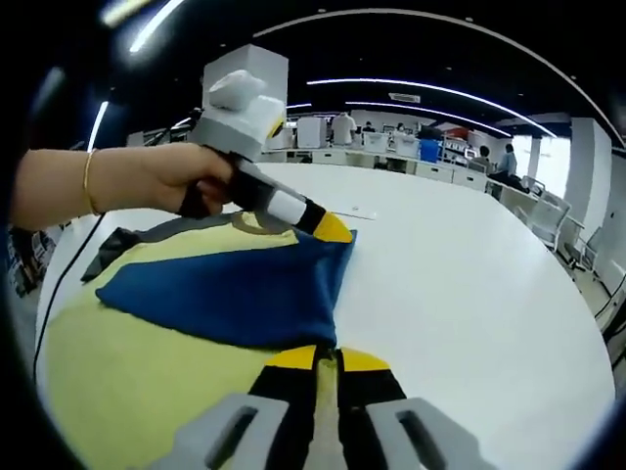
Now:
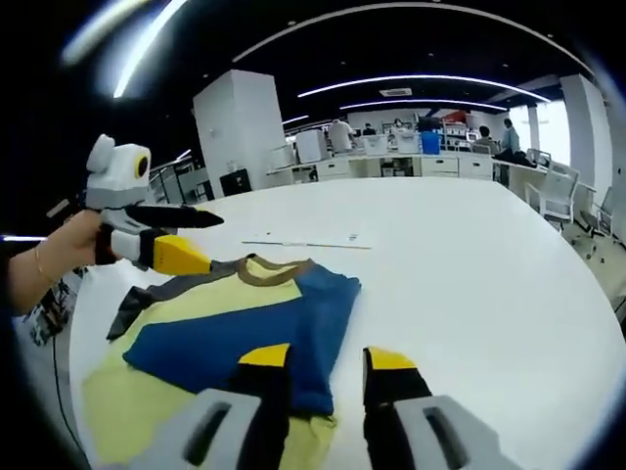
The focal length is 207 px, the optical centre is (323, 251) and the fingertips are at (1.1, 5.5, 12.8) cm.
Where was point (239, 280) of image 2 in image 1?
[233, 228]
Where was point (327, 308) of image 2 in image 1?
[327, 257]
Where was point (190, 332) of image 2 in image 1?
[173, 271]
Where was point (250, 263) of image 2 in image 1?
[247, 216]
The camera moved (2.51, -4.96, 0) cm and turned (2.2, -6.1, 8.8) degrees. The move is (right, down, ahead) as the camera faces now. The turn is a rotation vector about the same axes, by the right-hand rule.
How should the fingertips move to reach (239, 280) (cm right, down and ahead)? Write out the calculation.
Same point in image 1: (233, 228)
Lens distortion: too large to triangulate
Estimated depth ~ 30.5 cm
Right of the camera ~ -13.4 cm
Down from the camera ~ 4.6 cm
From the fingertips = (right, down, depth) - fingertips = (-13.4, 4.6, 30.5) - (1.1, 5.5, 12.8) = (-14.5, -0.9, 17.7) cm
Between the fingers? no
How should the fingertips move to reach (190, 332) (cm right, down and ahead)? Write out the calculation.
Same point in image 1: (173, 271)
Lens distortion: too large to triangulate
Estimated depth ~ 20.9 cm
Right of the camera ~ -17.0 cm
Down from the camera ~ 10.3 cm
From the fingertips = (right, down, depth) - fingertips = (-17.0, 10.3, 20.9) - (1.1, 5.5, 12.8) = (-18.1, 4.8, 8.1) cm
Between the fingers? no
